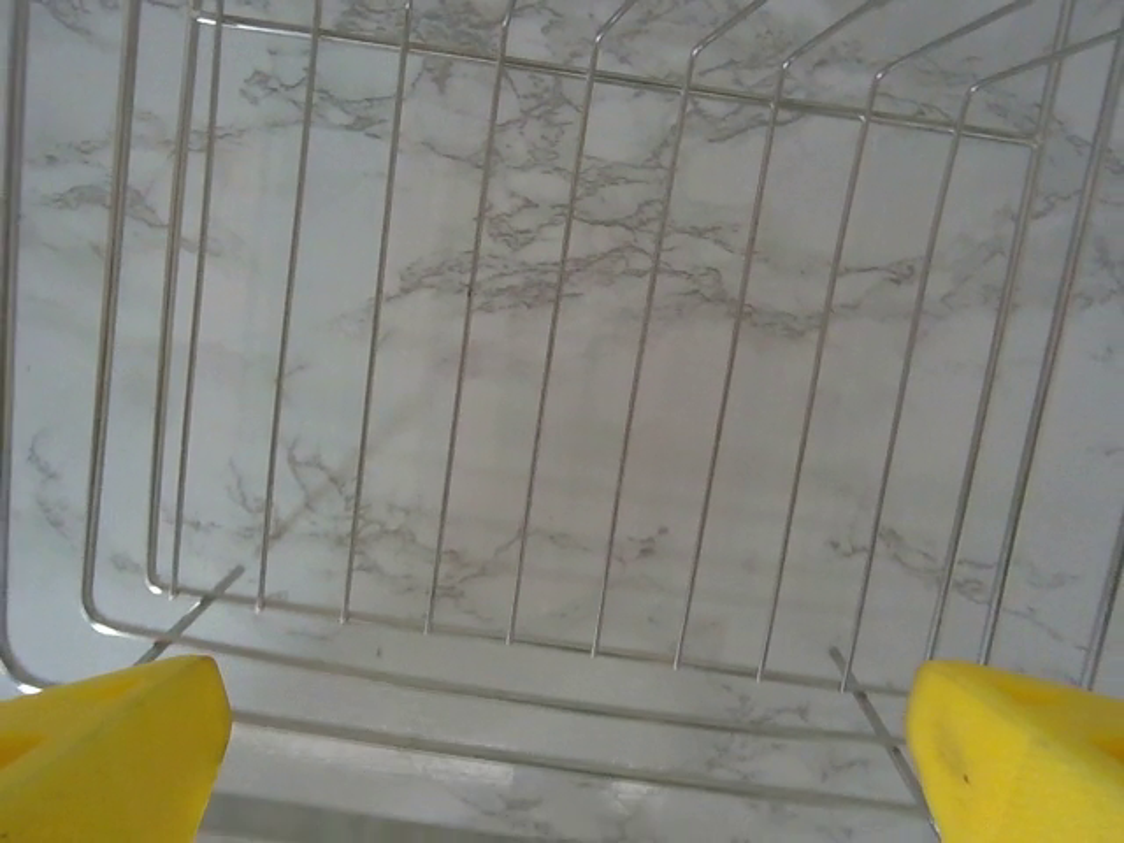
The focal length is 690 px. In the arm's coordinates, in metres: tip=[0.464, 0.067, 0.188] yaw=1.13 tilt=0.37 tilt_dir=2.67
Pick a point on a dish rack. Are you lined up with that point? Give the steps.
Dish rack: at (973, 83)
Going straight down, the gripper lands at: (563, 495)
Error right in the picture ~ 0.148 m
Error up in the picture ~ 0.151 m
Picture right, in the arm's axes = (cos(yaw), sin(yaw)) = (cos(1.13), sin(1.13)) = (0.427, 0.904)
Picture up, in the arm's axes = (-sin(yaw), cos(yaw)) = (-0.904, 0.427)
Move = error right * picture right + error up * picture up = 0.148 * (0.427, 0.904) + 0.151 * (-0.904, 0.427) = (-0.073, 0.198) m
Goal = tip + move = (0.464, 0.067) + (-0.073, 0.198) = (0.391, 0.265) m
Length of the move = sqrt((-0.073)**2 + 0.198**2) = 0.211 m
Lined up (within 0.02 m)? 0.211 >= 0.02, so no
